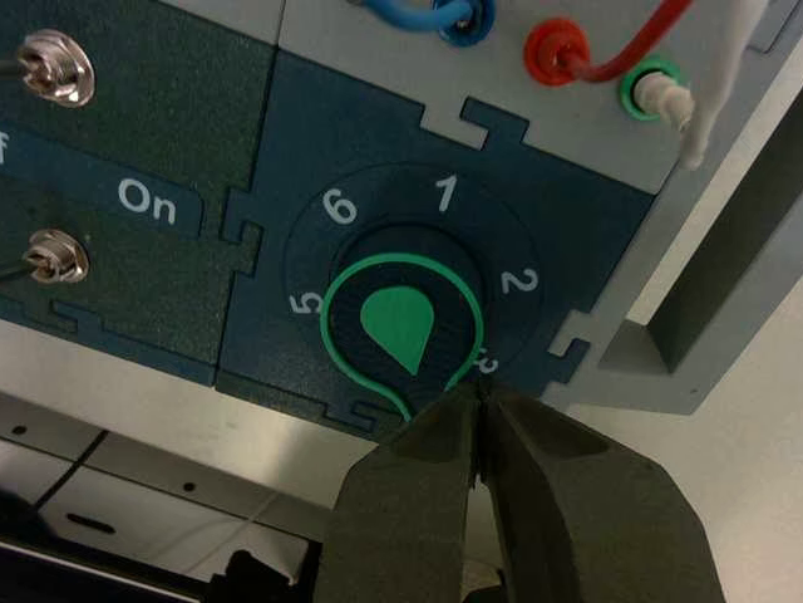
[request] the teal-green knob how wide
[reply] 40 mm
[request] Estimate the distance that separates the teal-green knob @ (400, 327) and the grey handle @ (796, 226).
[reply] 102 mm
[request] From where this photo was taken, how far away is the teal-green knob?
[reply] 131 mm
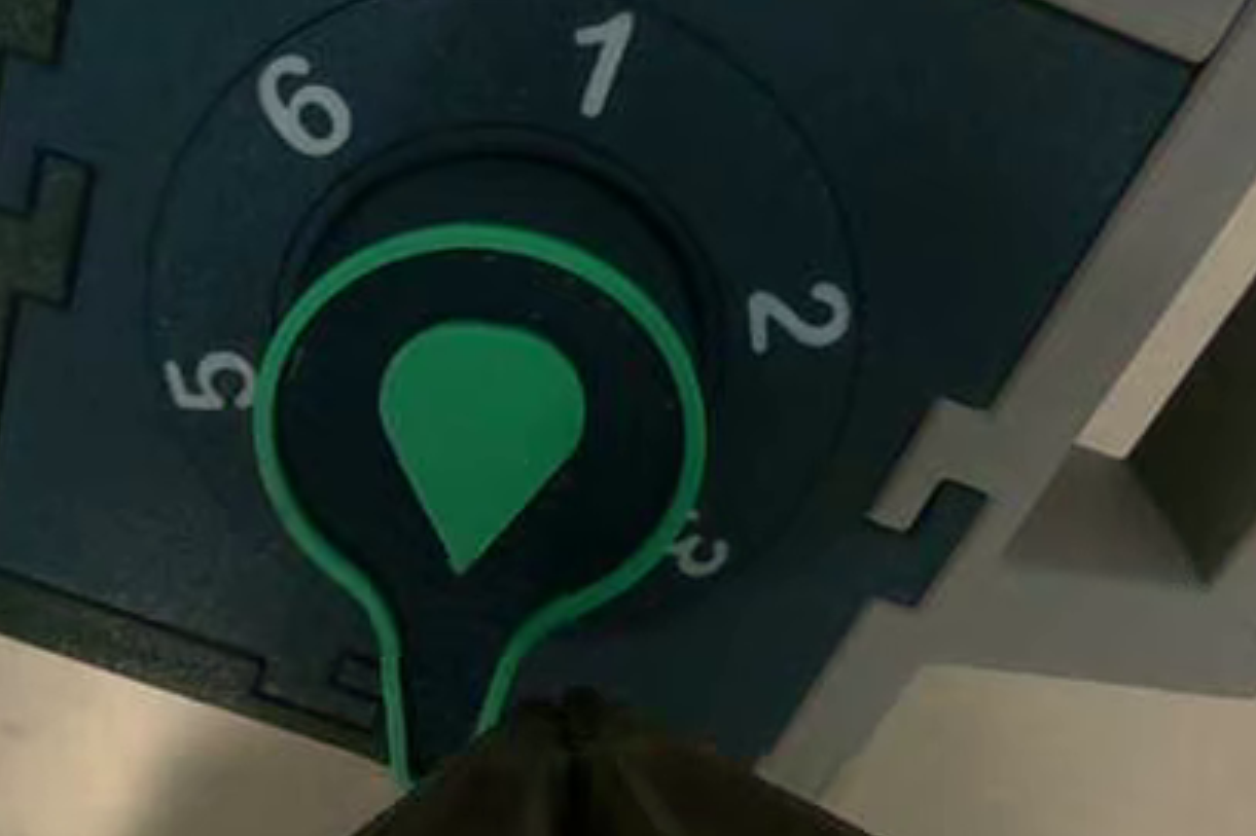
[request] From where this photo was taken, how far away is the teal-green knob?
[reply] 117 mm
